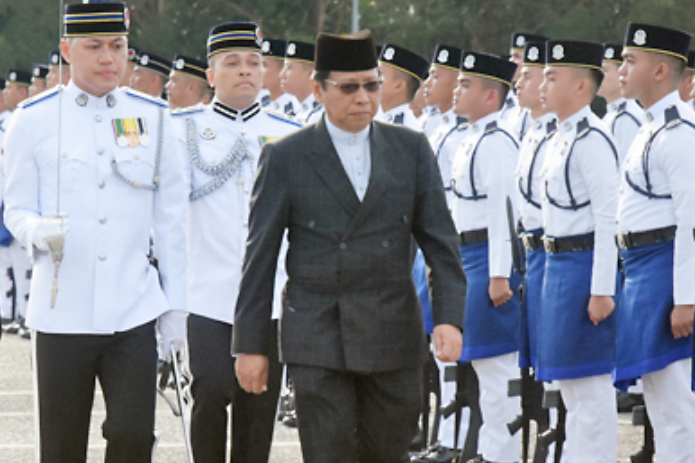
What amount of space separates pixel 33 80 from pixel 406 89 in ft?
47.6

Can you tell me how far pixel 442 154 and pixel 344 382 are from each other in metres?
8.42

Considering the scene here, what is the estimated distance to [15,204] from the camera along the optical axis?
12.4 meters

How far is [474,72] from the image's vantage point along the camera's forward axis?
19202 mm

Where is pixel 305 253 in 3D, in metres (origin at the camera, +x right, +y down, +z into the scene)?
(-0.15, 0.08, 12.09)

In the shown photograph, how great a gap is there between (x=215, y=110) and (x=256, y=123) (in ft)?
0.71

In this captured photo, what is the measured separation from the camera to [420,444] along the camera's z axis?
67.1 feet

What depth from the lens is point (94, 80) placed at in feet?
41.3

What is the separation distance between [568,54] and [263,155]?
479 centimetres

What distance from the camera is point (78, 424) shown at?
12.3 m

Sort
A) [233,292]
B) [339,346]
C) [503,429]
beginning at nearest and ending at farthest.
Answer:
1. [339,346]
2. [233,292]
3. [503,429]

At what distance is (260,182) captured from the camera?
39.9 ft

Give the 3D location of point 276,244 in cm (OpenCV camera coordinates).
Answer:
(-25, 4, 1208)

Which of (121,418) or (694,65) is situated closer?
(121,418)

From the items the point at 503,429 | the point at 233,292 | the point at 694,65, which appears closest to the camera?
the point at 233,292

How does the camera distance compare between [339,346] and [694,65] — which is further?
[694,65]

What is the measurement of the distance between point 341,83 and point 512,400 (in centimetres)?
677

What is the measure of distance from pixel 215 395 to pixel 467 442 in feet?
13.9

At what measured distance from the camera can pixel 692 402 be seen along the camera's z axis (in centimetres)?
1507

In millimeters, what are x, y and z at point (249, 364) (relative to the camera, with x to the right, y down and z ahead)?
(-343, 466, 12009)

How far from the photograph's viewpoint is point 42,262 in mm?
12403

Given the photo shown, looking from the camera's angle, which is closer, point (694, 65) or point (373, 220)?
point (373, 220)

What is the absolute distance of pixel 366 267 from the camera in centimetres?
1197
